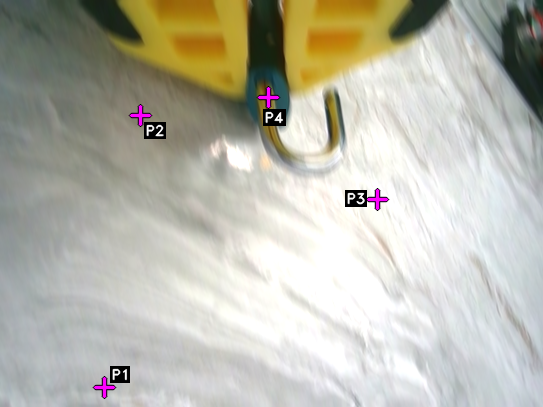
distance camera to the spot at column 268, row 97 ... 3.3 inches
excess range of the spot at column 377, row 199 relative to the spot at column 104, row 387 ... 2.7 inches
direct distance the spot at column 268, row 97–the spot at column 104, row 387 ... 3.0 inches
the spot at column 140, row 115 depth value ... 3.2 inches
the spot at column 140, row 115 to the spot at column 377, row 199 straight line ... 3.8 inches
